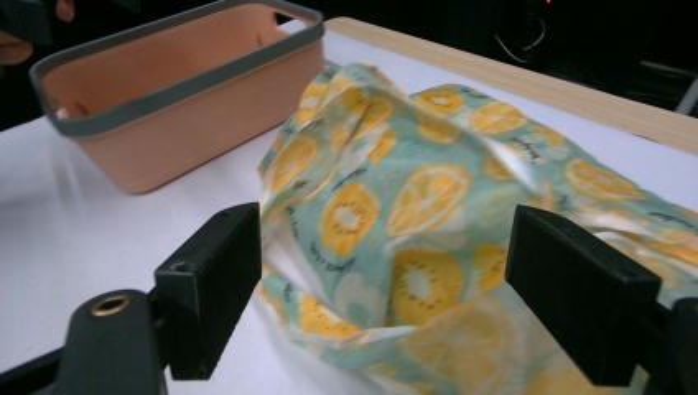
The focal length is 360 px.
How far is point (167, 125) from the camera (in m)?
0.314
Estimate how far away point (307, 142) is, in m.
0.264
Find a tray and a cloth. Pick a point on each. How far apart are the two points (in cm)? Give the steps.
Tray: pixel (190, 99), depth: about 31.4 cm
Cloth: pixel (412, 214), depth: about 18.8 cm
Gap in the image plane: about 19.8 cm
Depth gap = 31.4 - 18.8 = 12.6 cm
Straight-line distance = sqrt(gap in the image plane^2 + depth gap^2) = sqrt(19.8^2 + 12.6^2) = 23.5 cm
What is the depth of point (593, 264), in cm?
6.7
